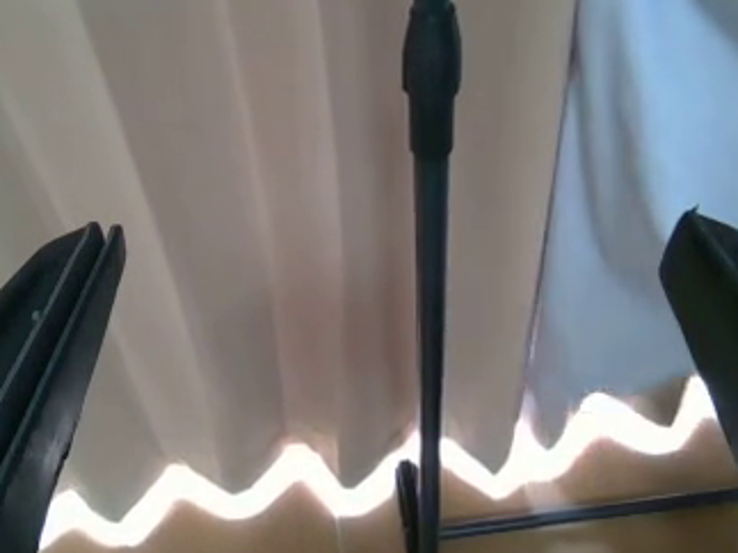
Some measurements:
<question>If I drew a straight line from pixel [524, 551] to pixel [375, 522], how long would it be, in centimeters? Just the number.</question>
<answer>20.6</answer>
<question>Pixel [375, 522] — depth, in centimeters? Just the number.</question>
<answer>104.8</answer>
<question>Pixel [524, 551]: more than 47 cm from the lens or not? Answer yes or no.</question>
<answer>Yes</answer>
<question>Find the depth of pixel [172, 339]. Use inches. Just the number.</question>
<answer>31.8</answer>
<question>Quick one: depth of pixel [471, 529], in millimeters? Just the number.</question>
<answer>1038</answer>
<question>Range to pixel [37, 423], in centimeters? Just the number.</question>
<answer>13.5</answer>
